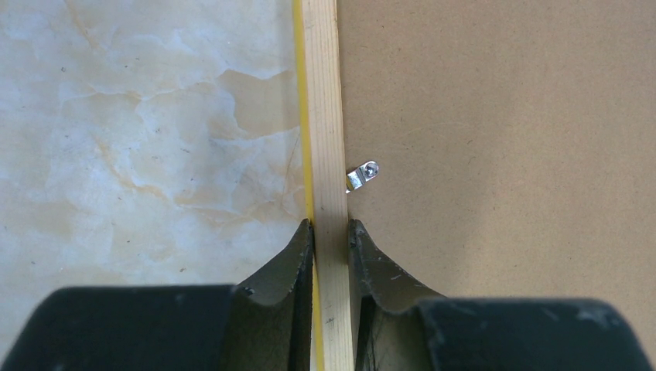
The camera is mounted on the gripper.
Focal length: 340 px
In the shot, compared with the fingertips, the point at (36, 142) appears higher.
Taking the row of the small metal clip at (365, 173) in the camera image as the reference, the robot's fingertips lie below it.
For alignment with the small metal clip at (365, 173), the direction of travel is right.
